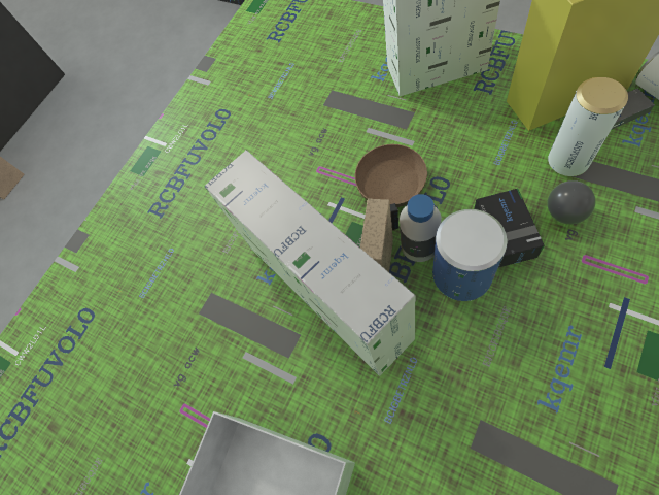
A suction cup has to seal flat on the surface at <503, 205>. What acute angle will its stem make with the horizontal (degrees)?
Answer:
90
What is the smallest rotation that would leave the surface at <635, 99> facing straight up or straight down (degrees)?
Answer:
0
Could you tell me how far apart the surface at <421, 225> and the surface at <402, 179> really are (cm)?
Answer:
14.8
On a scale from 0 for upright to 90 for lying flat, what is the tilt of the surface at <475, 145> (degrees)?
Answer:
90
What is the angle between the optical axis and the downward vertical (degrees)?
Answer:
26
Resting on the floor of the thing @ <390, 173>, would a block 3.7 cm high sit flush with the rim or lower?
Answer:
nope
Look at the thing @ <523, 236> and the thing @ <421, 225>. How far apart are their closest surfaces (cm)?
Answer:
5.7
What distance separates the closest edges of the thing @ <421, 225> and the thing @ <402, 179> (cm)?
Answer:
3.1
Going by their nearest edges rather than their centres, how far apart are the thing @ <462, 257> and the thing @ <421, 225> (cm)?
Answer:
0.6
